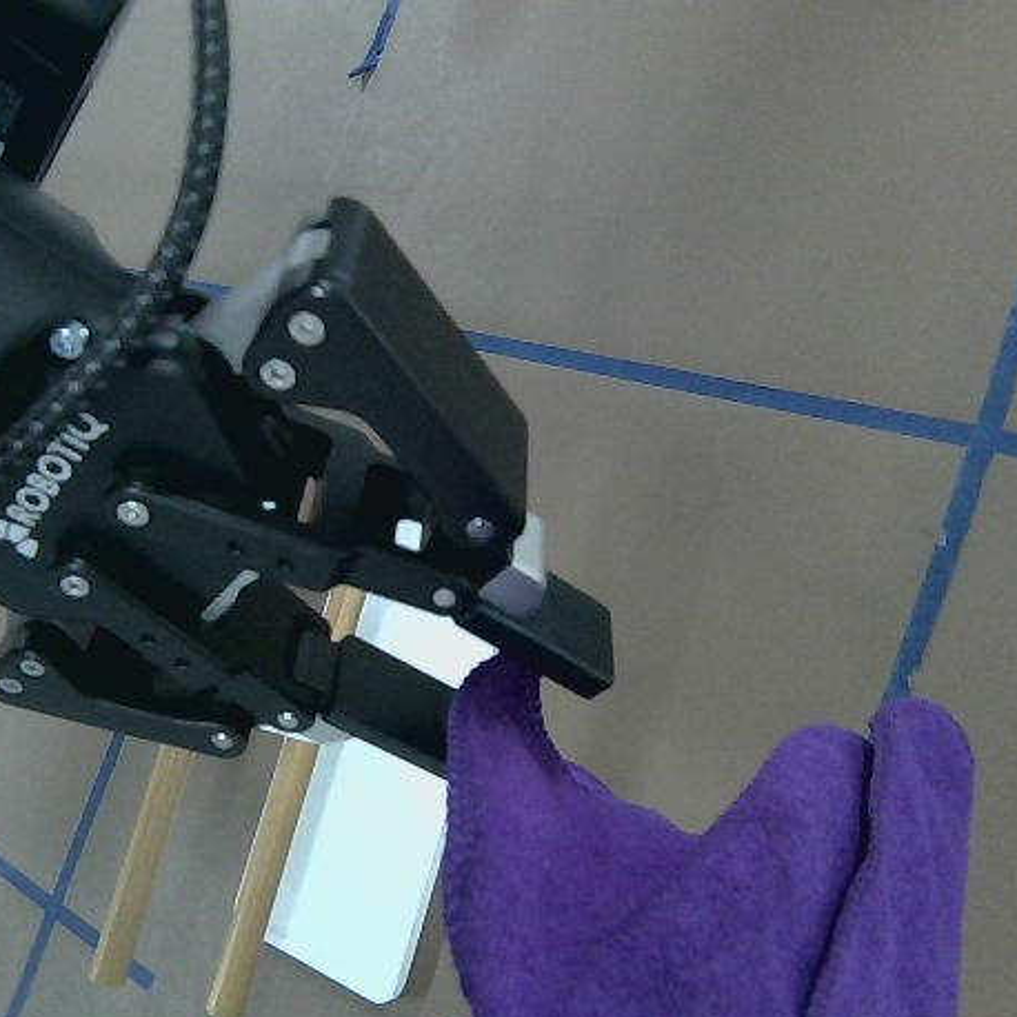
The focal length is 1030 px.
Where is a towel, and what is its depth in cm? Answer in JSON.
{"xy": [787, 933], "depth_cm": 16.7}
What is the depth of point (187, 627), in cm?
21.0
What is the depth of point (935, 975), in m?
0.174
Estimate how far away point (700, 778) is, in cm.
45.0
